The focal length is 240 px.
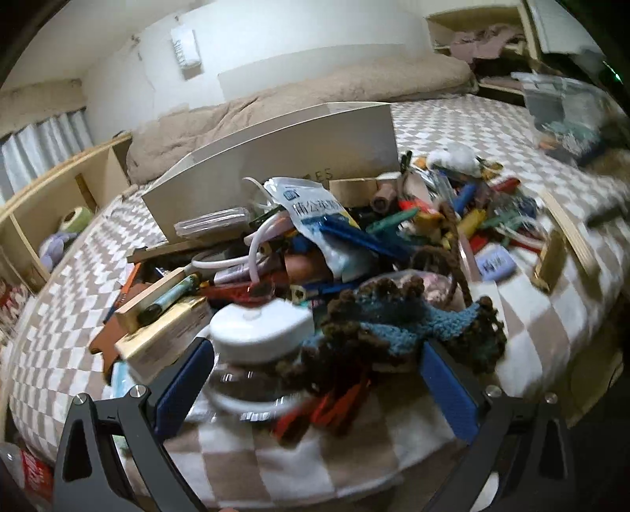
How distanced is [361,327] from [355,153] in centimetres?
21.4

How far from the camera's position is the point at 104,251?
0.425m

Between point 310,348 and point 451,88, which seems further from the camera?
point 451,88

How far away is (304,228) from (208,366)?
0.105 m

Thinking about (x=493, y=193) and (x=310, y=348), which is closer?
(x=310, y=348)

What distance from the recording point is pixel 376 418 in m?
0.111

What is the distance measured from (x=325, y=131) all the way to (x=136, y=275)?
0.907 feet

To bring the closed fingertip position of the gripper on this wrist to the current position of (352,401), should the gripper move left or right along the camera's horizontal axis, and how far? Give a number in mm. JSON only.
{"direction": "right", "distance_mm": 20}

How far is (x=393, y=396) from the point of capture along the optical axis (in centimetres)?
11.8

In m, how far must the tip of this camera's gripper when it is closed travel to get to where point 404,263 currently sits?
0.082

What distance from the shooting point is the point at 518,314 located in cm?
12.3

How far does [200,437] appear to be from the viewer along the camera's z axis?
0.119 metres

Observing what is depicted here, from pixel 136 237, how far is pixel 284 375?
1.703 feet

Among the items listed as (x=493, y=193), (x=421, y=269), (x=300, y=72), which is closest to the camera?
(x=421, y=269)

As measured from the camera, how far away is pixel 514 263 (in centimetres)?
14.1

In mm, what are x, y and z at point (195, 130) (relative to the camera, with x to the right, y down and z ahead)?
(-532, -630, 870)

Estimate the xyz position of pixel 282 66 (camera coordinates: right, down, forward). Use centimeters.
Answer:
(-16.3, -110.7, 96.2)

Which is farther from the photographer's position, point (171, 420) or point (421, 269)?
point (421, 269)

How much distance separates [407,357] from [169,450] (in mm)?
166

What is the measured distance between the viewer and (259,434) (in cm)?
11.8

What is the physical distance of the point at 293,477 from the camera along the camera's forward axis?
0.095 meters

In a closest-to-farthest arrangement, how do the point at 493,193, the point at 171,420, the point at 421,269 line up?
the point at 171,420 → the point at 421,269 → the point at 493,193

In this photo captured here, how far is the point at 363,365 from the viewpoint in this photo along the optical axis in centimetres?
10.7

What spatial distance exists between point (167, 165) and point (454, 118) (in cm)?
114.2

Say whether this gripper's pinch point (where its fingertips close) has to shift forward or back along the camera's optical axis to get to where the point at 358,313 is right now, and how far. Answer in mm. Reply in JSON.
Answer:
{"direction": "back", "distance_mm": 20}

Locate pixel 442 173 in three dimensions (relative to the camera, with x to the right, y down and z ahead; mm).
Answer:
(166, -123, 260)

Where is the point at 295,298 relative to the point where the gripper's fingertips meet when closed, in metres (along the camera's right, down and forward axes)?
(-0.010, -0.018, 0.014)
